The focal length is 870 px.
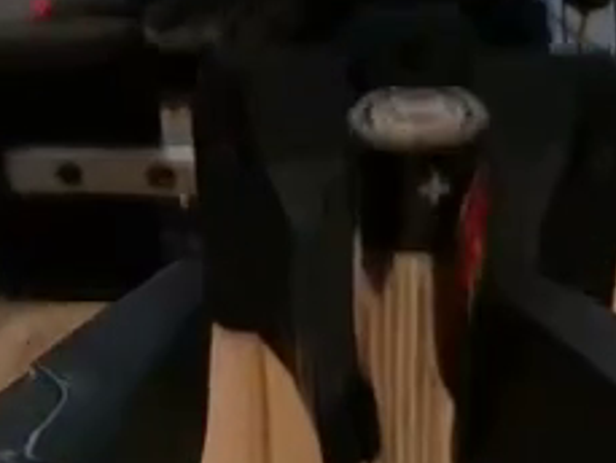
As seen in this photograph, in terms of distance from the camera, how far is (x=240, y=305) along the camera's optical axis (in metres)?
0.18

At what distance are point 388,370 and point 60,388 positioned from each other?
4.3cm

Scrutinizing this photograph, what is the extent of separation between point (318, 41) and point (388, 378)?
0.10 meters

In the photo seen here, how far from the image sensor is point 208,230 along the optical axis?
6.83 inches

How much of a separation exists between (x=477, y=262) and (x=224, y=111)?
7.9 centimetres

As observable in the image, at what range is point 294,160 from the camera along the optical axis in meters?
0.15

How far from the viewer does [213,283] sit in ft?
0.58

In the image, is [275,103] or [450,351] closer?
[450,351]

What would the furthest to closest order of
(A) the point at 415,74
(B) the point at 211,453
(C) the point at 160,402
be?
1. (B) the point at 211,453
2. (A) the point at 415,74
3. (C) the point at 160,402

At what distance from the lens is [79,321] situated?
1.675 ft

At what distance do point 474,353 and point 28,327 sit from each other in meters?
0.45

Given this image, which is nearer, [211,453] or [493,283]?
[493,283]

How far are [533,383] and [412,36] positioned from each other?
10.2 centimetres

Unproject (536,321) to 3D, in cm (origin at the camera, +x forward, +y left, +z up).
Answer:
(9.0, -2.2, -0.9)

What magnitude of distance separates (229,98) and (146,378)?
0.09m

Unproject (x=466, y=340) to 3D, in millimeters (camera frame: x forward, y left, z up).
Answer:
(101, -18, -12)

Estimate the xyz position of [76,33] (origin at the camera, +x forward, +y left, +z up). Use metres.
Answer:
(0.175, 0.048, 0.041)

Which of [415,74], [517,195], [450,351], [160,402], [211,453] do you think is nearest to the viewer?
[160,402]

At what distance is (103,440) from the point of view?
6.5 centimetres

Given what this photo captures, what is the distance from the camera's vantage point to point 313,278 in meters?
0.13

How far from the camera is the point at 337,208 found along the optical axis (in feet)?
0.46

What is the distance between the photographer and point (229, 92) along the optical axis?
16.1cm

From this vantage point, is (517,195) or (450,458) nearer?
(450,458)
